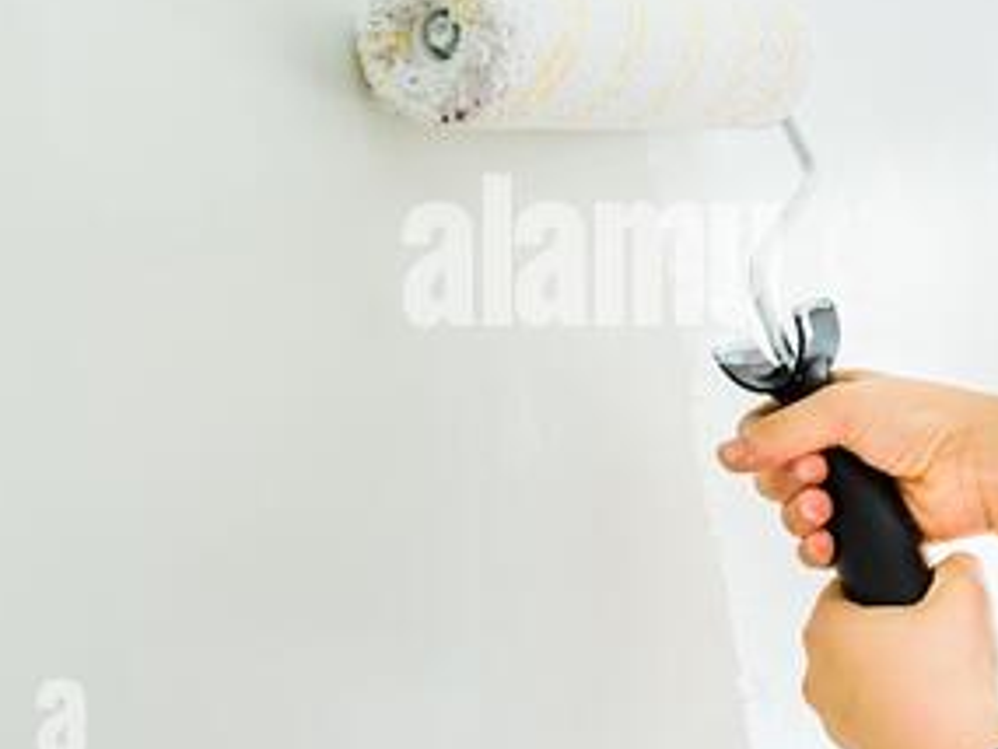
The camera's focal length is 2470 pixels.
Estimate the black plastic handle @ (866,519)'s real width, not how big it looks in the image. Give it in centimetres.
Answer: ~3.1 centimeters
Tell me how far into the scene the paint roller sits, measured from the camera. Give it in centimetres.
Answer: ~97.1 centimeters
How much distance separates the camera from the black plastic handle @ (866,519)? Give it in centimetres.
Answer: ~98.5 centimeters
